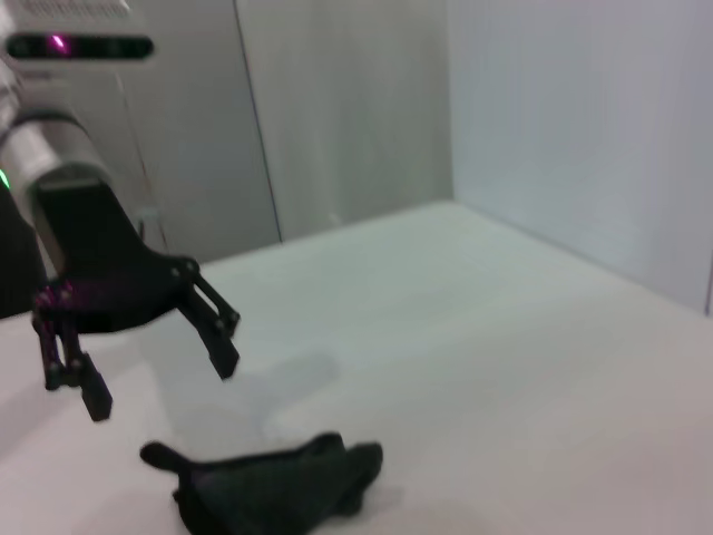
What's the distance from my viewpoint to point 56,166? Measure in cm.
40.5 cm.
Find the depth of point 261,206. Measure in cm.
201.5 cm.
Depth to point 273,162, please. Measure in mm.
1968 mm.
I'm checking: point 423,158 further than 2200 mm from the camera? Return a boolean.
False
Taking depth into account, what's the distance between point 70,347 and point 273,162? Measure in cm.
167.2 cm.
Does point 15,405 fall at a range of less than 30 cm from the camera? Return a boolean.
False
